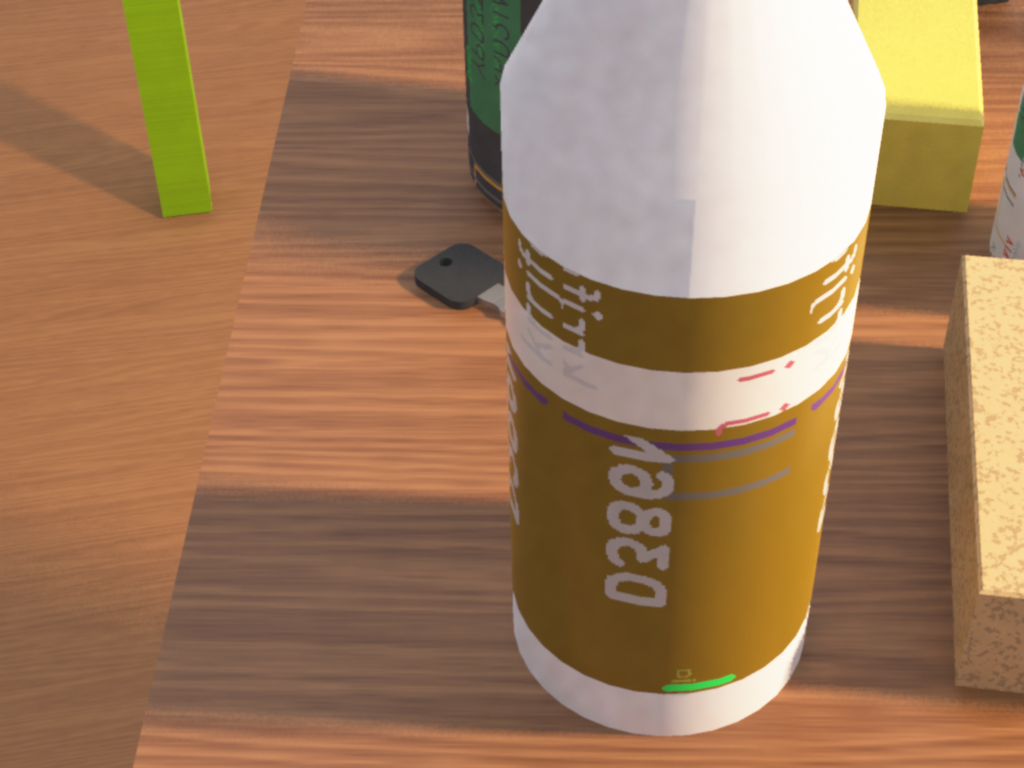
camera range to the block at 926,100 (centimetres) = 50
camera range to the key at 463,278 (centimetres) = 49
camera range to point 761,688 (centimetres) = 38
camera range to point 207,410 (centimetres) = 155
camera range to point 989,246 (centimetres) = 51
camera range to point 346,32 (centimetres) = 60
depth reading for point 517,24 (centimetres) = 47
